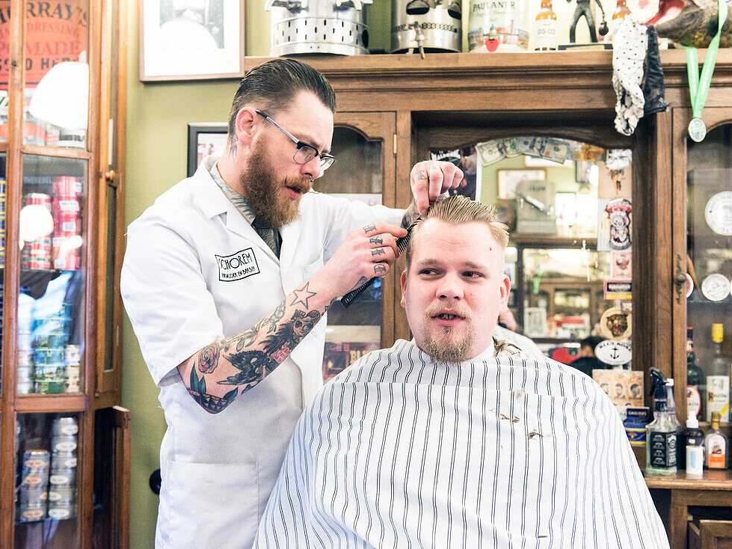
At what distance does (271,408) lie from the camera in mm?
1527

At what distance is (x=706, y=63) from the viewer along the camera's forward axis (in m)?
2.15

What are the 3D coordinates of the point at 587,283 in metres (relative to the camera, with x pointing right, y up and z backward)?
(0.85, -0.04, -2.50)

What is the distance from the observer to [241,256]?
1.55 metres

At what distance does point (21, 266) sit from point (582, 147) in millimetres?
2128

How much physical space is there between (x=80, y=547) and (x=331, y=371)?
112 centimetres

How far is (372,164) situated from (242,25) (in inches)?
34.3

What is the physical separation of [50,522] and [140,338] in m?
1.43

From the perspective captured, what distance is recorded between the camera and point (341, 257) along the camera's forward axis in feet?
4.32

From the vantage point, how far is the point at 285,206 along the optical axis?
5.20 ft

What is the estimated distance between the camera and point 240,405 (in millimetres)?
1495

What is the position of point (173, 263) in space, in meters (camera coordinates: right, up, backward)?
(-0.42, 0.02, -1.43)

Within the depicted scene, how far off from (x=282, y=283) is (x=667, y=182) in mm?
1452

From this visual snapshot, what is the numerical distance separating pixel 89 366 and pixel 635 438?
202 cm

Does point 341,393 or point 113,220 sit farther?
point 113,220

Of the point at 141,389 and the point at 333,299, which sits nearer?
the point at 333,299

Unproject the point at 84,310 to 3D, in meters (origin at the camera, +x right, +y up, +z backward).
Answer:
(-1.06, -0.14, -2.49)

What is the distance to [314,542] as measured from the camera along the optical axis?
1.36 m

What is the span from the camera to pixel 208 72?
106 inches

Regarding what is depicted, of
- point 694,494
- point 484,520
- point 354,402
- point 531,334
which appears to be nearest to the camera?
point 484,520

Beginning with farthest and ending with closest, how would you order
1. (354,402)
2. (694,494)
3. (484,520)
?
(694,494), (354,402), (484,520)

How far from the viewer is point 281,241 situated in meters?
1.69

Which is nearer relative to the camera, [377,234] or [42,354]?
[377,234]
